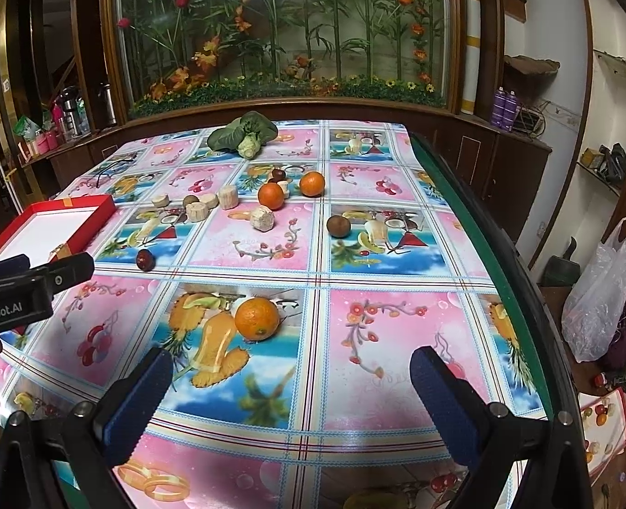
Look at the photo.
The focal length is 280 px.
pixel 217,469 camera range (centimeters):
12
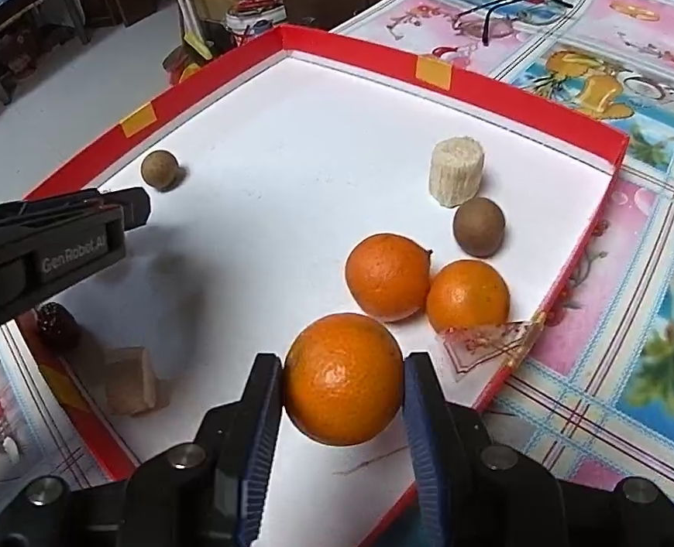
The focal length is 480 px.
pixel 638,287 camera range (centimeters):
18
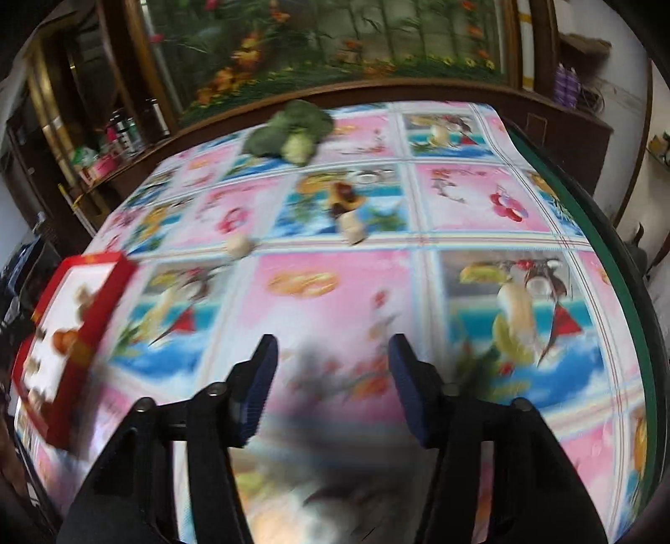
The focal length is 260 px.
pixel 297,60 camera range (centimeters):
87
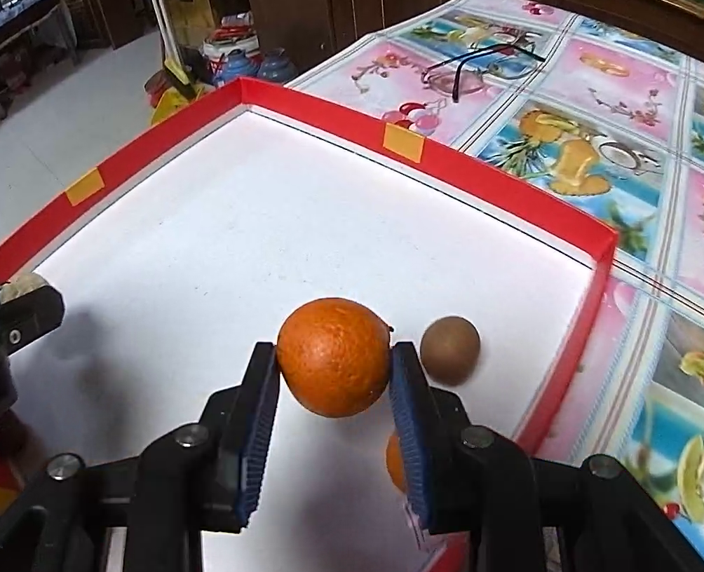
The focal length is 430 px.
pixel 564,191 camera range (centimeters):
23
